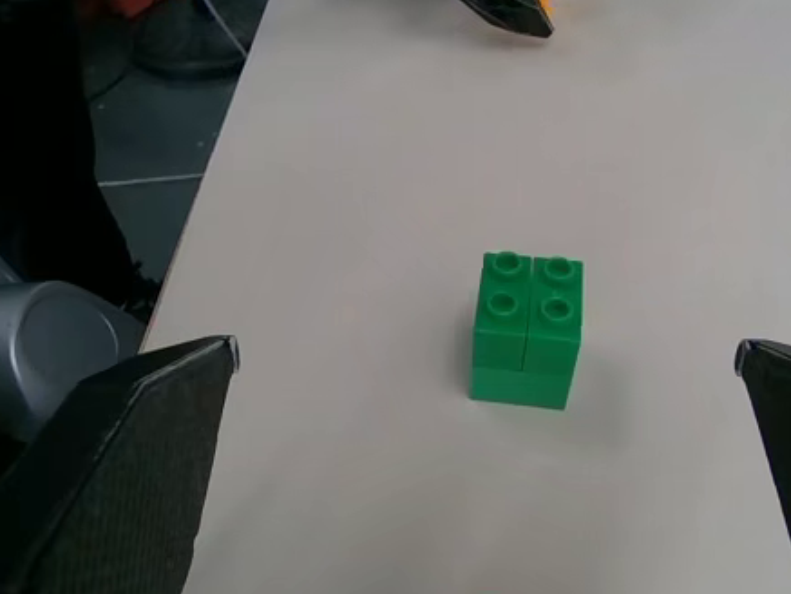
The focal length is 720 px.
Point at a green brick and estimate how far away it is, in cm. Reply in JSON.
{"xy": [504, 287], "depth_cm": 20.5}
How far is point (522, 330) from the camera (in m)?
0.20
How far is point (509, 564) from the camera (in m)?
0.19
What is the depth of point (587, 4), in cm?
39.1
